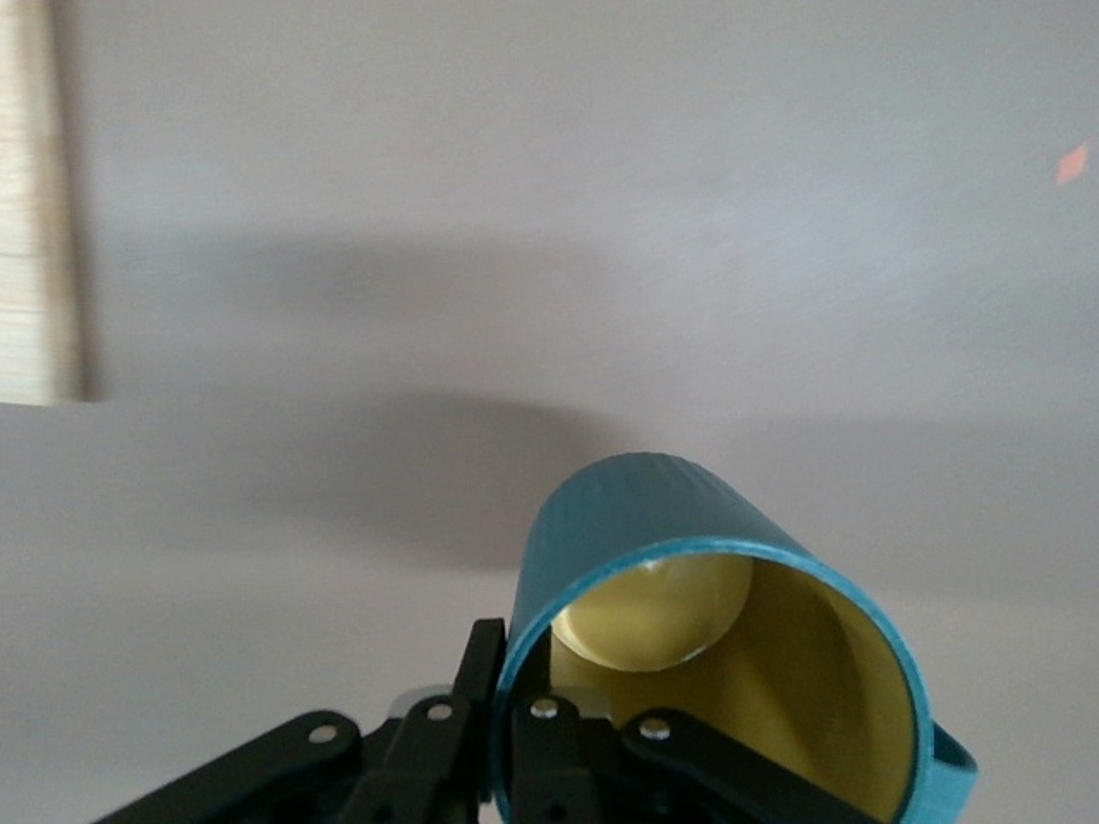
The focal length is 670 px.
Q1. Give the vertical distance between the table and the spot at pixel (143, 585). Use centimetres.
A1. Its height is 0.0 cm.

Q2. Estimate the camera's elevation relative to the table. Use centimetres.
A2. It's 28.5 cm up.

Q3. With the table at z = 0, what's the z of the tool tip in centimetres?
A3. The drop is 13.9 cm.

